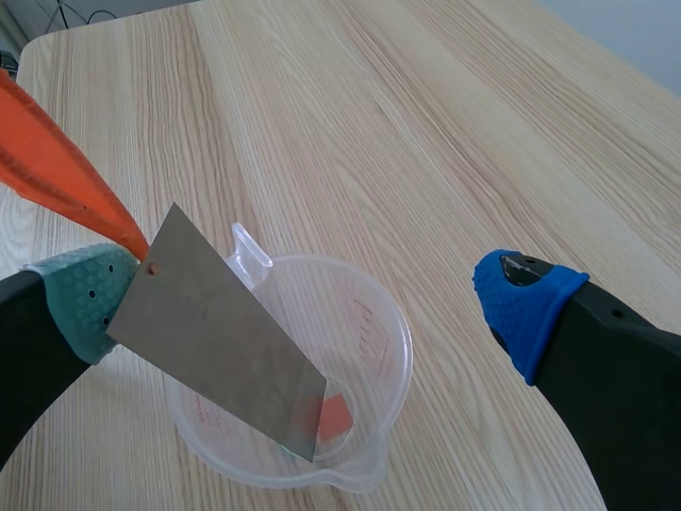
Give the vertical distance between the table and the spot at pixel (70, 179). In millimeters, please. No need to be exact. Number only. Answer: 181
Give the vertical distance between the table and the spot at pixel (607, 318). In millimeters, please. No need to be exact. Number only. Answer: 172
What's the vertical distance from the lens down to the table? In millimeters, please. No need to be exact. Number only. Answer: 242
